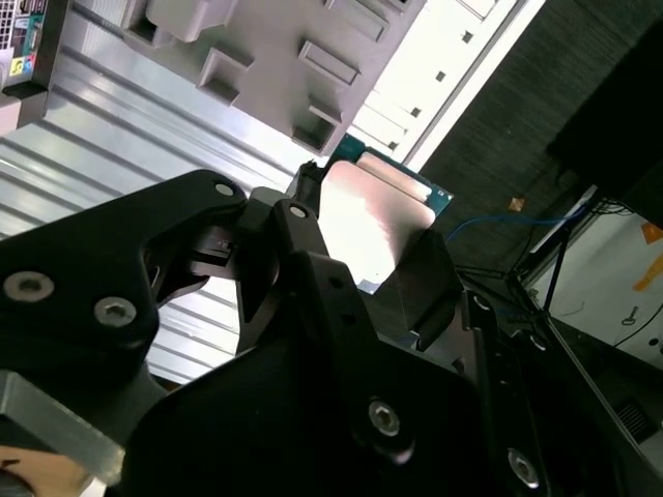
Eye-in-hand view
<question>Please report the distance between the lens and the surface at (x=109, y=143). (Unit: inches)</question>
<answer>~16.4 inches</answer>
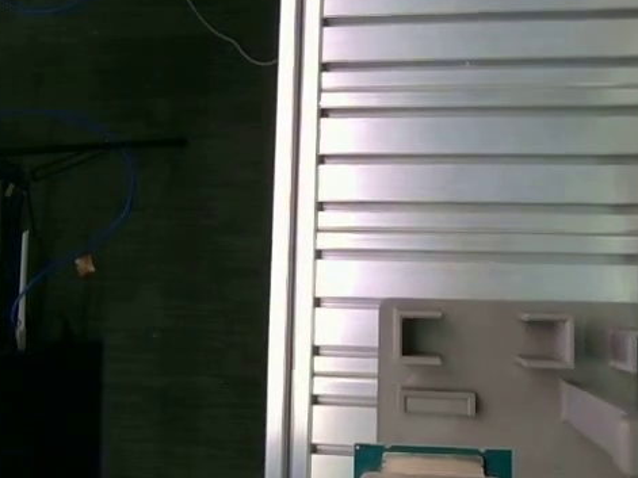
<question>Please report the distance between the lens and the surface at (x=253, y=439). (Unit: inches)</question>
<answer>~49.3 inches</answer>
